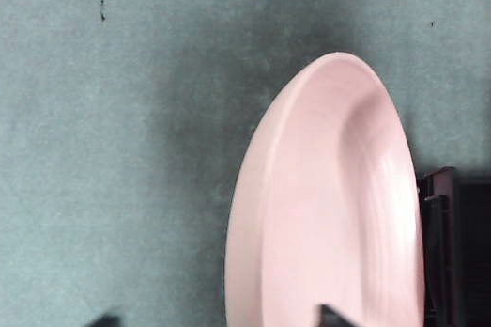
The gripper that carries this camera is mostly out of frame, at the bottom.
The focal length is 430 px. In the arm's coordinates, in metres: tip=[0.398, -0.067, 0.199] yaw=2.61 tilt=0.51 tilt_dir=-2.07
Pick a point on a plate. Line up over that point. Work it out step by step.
Plate: at (324, 229)
Where the gripper would land: (224, 315)
Error right in the picture ≈ 0.054 m
Error up in the picture ≈ 0.040 m
Picture right, in the arm's axes = (cos(yaw), sin(yaw)) = (cos(2.61), sin(2.61)) = (-0.862, 0.507)
Picture up, in the arm's axes = (-sin(yaw), cos(yaw)) = (-0.507, -0.862)
Move = error right × picture right + error up × picture up = 0.054 × (-0.862, 0.507) + 0.040 × (-0.507, -0.862) = (-0.067, -0.007) m
New position = tip + move = (0.398, -0.067) + (-0.067, -0.007) = (0.331, -0.074) m
Length of the move = √((-0.067)² + (-0.007)²) = 0.067 m
Lined up already (within 0.02 m)? 0.067 ≥ 0.02, so no
